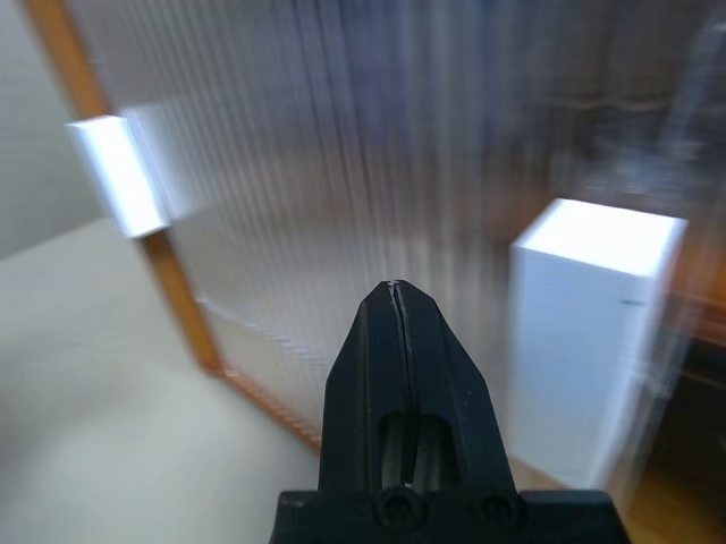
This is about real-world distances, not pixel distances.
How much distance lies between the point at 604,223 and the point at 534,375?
3.6cm

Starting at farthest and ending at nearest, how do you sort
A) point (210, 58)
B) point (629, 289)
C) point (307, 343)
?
point (307, 343) → point (210, 58) → point (629, 289)

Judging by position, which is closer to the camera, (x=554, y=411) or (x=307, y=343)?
(x=554, y=411)

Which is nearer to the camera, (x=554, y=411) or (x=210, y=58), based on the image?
(x=554, y=411)

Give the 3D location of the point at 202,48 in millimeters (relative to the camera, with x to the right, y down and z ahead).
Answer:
(-48, -70, 138)

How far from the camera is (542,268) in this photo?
0.088 meters

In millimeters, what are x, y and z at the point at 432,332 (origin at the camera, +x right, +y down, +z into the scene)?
(14, 12, 84)

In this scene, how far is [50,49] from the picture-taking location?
19.6 cm

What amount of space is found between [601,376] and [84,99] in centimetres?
22.5

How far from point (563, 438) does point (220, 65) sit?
14.0 cm

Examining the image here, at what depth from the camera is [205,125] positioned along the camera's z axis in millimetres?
158

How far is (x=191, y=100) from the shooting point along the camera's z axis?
15.6 cm

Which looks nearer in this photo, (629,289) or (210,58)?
(629,289)

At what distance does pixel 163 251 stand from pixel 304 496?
8.22 inches

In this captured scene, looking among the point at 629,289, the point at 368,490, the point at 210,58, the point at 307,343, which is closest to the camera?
the point at 368,490

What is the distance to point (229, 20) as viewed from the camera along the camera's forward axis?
0.128 m

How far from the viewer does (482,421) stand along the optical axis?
0.228 ft

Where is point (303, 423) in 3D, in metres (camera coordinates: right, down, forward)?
(-0.031, 0.088, 0.256)

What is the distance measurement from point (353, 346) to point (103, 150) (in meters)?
0.172

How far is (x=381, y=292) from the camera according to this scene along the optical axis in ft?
0.318

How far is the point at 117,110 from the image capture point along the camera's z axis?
0.190 meters

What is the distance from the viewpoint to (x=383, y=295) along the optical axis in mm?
96

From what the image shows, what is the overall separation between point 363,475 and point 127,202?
197 mm
